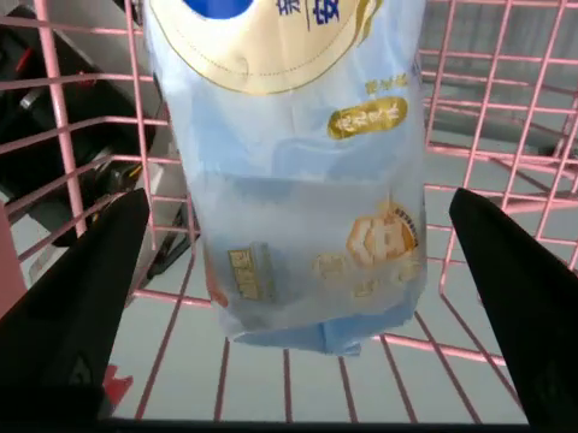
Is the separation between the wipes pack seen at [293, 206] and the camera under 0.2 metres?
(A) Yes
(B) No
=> A
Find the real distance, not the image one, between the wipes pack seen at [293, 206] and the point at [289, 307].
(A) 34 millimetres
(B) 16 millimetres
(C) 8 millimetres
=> A
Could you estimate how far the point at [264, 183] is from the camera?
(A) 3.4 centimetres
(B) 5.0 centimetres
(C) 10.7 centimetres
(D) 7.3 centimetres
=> C
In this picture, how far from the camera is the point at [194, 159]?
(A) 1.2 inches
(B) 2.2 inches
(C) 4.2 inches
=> C
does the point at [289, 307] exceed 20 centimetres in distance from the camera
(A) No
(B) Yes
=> A
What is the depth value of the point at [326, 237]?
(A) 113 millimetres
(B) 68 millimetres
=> A
